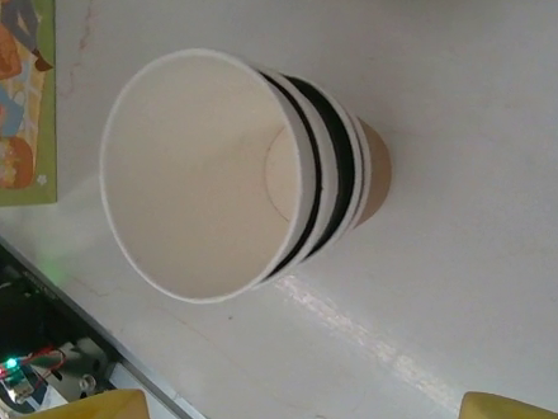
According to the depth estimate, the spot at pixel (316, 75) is 31.5 cm from the camera.
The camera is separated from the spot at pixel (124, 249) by 19.2 cm.
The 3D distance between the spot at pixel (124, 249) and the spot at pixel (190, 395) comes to 22.4 cm.
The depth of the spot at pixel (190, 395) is 37.6 cm.
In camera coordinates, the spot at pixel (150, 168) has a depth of 21.2 cm.
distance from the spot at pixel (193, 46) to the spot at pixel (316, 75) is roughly 9.8 cm
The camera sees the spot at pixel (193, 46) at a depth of 35.7 cm.
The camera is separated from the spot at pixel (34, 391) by 43.3 cm.
